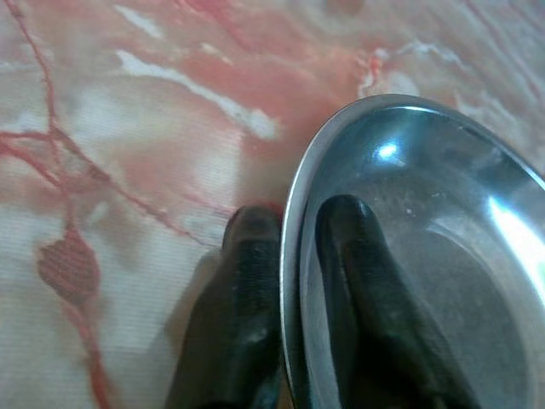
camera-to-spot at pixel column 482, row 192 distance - 18.3 centimeters.
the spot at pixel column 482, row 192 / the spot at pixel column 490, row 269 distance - 4.0 centimeters.
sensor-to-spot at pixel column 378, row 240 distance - 7.9 centimeters.
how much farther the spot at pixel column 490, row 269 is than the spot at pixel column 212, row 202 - 4.7 centimeters.
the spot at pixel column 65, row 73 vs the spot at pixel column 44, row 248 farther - The spot at pixel column 65, row 73.
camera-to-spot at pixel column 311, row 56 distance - 20.0 centimeters.
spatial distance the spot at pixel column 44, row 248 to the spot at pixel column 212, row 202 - 5.3 centimeters.
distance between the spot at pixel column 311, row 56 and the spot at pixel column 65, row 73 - 12.8 centimeters.
